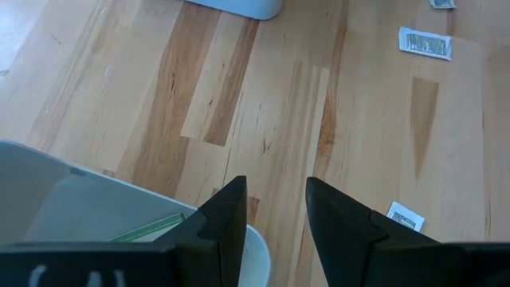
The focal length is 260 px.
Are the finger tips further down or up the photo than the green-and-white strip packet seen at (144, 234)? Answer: In the photo, the finger tips appear further up.
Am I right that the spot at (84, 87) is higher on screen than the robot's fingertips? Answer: Yes.
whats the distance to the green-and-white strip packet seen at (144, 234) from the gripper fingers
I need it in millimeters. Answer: 163 mm from the fingertips.
